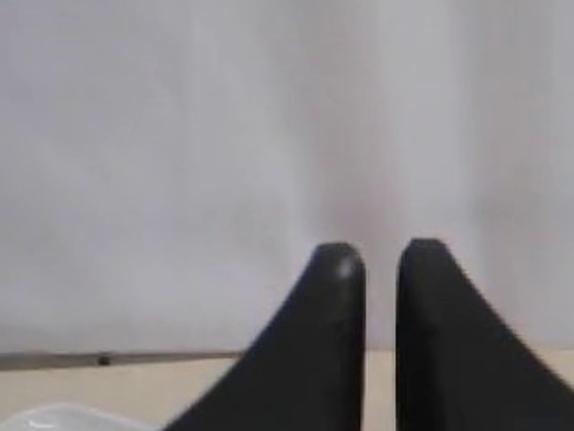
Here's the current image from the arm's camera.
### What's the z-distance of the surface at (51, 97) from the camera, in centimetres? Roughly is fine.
About 61cm.

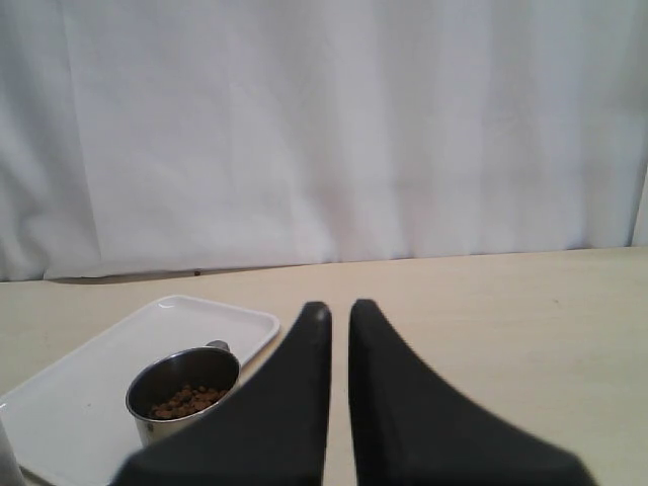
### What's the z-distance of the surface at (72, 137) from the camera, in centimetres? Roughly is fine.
About 58cm.

